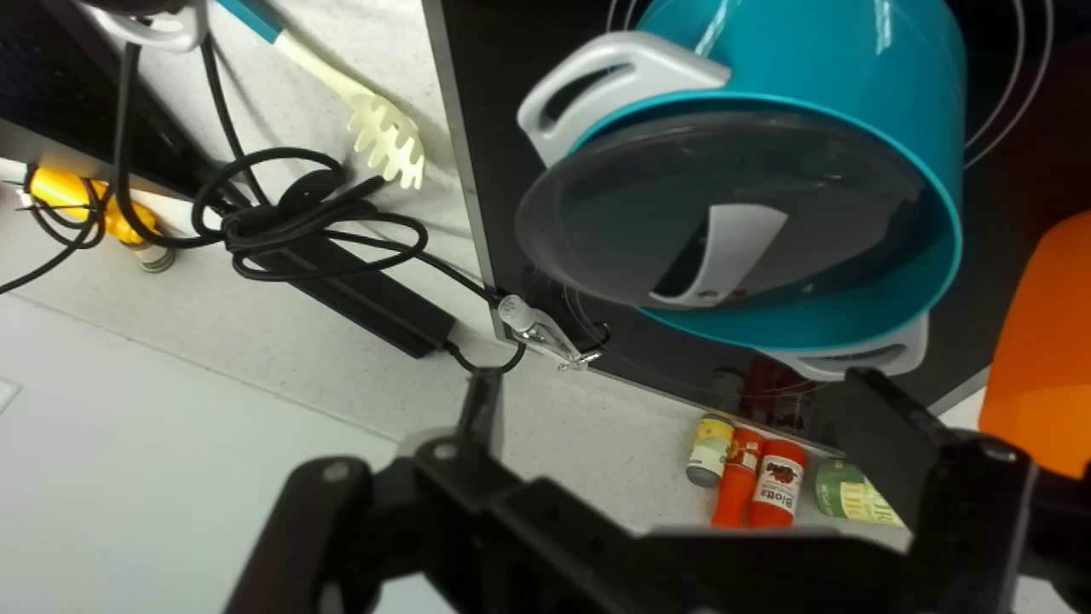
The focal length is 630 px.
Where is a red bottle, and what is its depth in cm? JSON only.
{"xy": [776, 483], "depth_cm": 46.3}
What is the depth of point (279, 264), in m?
0.418
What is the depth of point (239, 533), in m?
0.523
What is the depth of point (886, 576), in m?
0.083
